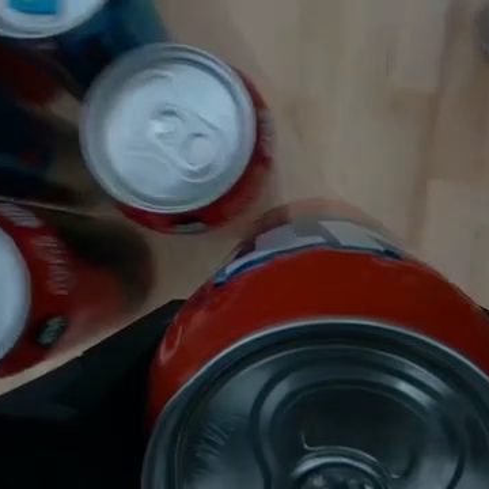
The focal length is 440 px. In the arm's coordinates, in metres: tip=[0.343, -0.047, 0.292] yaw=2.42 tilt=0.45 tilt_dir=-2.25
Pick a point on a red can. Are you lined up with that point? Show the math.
Red can: at (336, 356)
Where the gripper would land: (317, 325)
Offset right in the image ≈ -0.001 m
Offset up in the image ≈ -0.001 m
Image right, in the arm's axes = (cos(yaw), sin(yaw)) = (cos(2.42), sin(2.42)) = (-0.751, 0.661)
Image up, in the arm's axes = (-sin(yaw), cos(yaw)) = (-0.661, -0.751)
Move = offset right × image right + offset up × image up = -0.001 × (-0.751, 0.661) + (-0.001) × (-0.661, -0.751) = (0.001, 0.000) m
New position = tip + move = (0.343, -0.047) + (0.001, 0.000) = (0.344, -0.047) m
Distance to move = √(0.001² + 0.000²) = 0.001 m
Lined up (within 0.02 m)? 0.001 < 0.02, so yes
